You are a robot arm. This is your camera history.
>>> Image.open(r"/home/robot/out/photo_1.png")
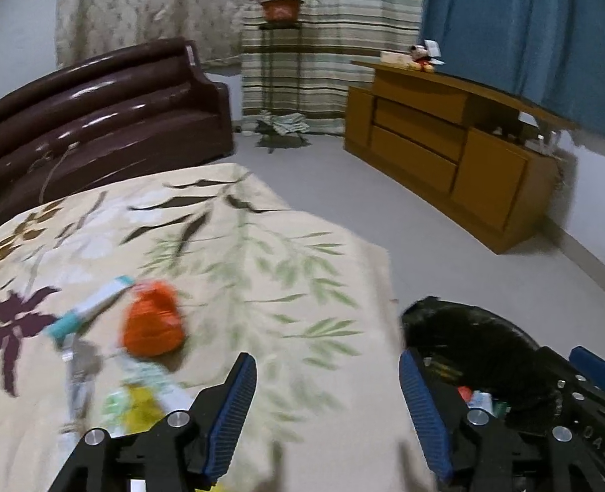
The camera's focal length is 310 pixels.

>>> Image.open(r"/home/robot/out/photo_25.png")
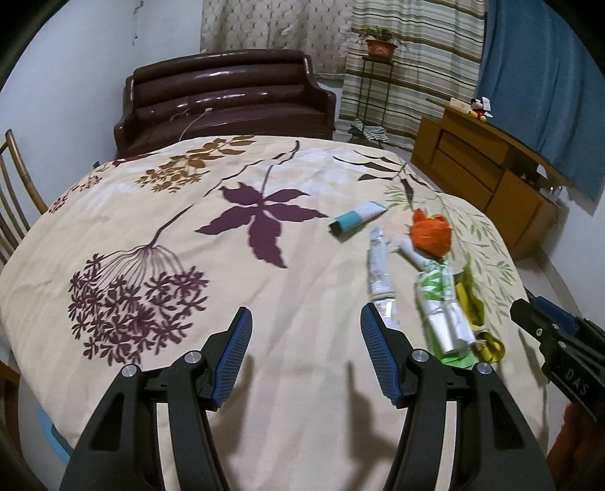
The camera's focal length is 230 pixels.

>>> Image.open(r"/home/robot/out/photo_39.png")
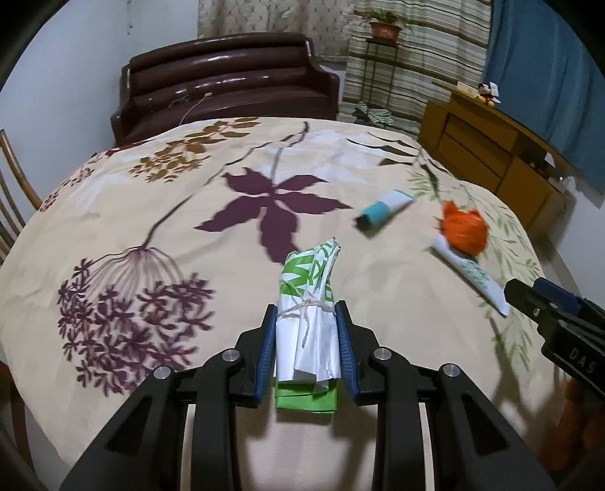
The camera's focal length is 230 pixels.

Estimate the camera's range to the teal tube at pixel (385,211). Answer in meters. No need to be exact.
0.2 m
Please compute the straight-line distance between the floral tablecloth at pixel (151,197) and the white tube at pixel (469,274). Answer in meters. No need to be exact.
0.3 m
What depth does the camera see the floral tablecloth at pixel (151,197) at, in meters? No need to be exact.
0.2 m
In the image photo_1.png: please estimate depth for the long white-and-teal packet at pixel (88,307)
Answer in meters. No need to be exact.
0.2 m
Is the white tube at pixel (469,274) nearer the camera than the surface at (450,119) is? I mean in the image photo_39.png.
Yes
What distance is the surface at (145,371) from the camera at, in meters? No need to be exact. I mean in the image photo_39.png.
0.1 m
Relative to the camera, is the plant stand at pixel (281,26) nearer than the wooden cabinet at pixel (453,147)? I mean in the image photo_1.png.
No
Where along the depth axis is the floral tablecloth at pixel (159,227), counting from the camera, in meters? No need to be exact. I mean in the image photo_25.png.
0.2 m
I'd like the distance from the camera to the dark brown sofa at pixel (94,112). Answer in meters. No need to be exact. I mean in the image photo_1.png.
1.7 m
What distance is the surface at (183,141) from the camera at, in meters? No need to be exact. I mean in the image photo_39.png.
0.3 m
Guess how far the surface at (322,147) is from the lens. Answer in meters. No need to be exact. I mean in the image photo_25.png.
0.4 m
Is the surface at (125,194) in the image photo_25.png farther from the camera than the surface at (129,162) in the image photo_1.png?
No
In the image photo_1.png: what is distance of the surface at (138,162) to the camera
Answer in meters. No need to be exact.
1.6 m
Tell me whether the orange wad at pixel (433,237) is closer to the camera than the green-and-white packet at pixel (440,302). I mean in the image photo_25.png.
No
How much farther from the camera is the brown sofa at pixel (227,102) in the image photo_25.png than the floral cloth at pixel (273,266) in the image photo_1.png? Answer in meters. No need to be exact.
1.5 m
